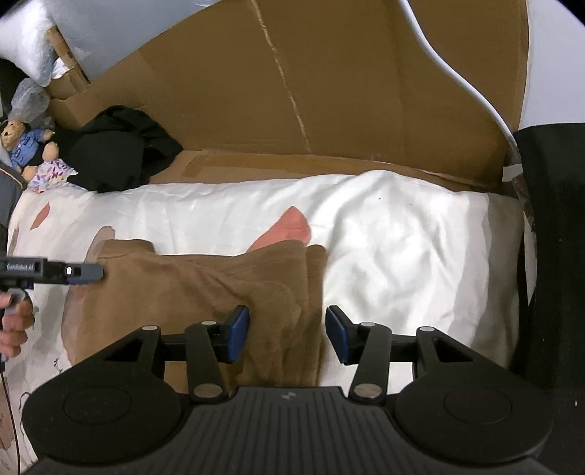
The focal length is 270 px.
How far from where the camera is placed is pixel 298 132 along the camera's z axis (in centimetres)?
31.6

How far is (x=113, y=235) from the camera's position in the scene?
34.1 centimetres

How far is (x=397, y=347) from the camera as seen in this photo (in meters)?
0.087

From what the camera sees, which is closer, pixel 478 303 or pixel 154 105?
pixel 478 303

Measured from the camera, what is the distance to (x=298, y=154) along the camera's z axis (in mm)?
348

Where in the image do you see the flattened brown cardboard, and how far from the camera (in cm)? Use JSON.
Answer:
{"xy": [329, 91], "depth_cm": 24.3}

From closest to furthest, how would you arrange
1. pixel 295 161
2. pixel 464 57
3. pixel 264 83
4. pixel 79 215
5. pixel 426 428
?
pixel 426 428, pixel 464 57, pixel 264 83, pixel 295 161, pixel 79 215

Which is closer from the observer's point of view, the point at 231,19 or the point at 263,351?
the point at 263,351

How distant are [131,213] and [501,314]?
45.6 centimetres

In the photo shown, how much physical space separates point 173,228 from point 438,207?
287 mm

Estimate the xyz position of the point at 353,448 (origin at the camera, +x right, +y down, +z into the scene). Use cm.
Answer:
(1.2, 3.8, 4.0)

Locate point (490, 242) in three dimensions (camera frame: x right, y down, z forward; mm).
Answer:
(163, -5, 178)

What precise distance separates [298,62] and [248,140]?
0.529 feet

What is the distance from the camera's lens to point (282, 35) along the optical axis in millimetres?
203

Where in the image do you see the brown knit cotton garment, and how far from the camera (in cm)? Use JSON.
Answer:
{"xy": [205, 292], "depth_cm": 21.0}

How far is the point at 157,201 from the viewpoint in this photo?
0.346 m

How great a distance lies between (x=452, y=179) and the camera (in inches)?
9.86

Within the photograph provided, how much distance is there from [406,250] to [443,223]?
0.041m

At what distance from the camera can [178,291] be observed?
0.718ft
